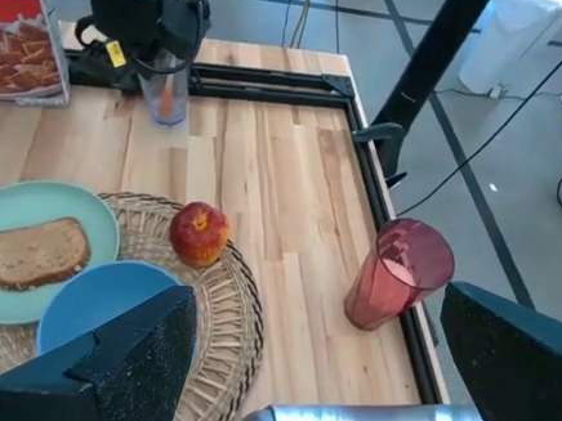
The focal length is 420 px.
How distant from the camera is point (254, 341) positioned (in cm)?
51.1

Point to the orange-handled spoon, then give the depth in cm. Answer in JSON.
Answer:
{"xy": [166, 103], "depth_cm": 65.6}

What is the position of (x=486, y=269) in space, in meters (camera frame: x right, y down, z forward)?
(0.823, 0.238, 1.664)

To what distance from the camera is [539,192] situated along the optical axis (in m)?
2.02

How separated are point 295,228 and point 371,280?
0.598 feet

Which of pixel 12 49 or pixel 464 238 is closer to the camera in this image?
pixel 12 49

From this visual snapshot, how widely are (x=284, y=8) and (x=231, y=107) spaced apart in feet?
6.88

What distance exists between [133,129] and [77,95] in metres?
0.12

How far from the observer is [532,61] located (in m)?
2.46

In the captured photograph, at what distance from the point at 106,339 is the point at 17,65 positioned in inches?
27.25

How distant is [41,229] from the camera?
52.4cm

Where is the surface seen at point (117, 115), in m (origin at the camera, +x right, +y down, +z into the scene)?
(-0.269, -0.157, 0.698)

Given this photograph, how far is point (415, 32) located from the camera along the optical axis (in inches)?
108.48

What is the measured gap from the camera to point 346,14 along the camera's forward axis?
8.878 feet

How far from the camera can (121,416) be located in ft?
0.22

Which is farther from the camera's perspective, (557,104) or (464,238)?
(557,104)

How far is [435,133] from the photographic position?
7.026 feet

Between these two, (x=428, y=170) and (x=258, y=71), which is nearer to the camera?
(x=258, y=71)
